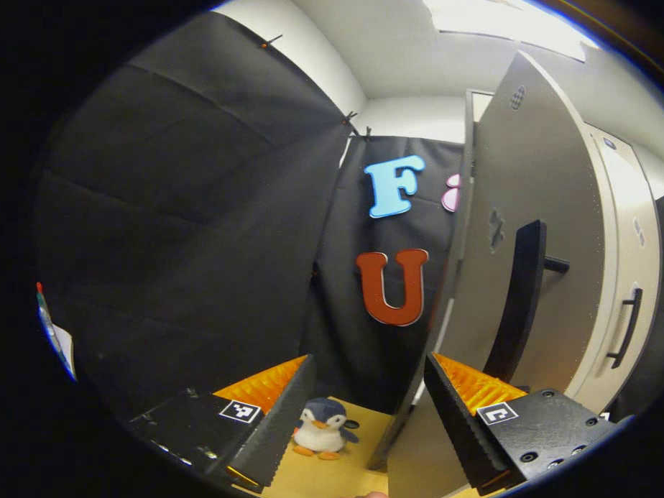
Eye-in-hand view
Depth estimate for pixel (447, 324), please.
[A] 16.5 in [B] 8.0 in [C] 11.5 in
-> [C] 11.5 in
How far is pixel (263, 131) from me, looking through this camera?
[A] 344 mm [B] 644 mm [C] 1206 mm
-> [B] 644 mm
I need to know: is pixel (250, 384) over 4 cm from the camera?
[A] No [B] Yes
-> [B] Yes
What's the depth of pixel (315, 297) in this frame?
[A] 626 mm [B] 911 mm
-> [B] 911 mm
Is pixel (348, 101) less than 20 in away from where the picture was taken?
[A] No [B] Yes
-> [A] No
